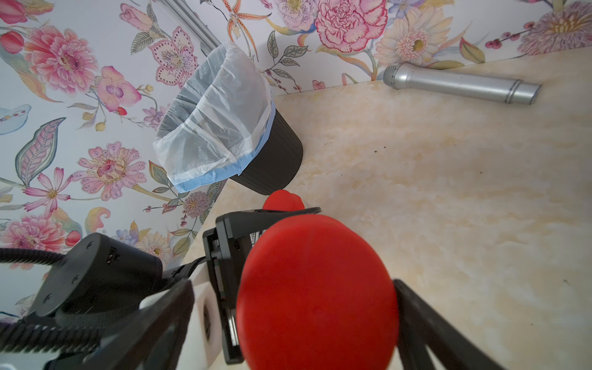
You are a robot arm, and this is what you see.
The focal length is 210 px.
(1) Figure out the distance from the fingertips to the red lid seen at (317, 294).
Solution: 22 mm.
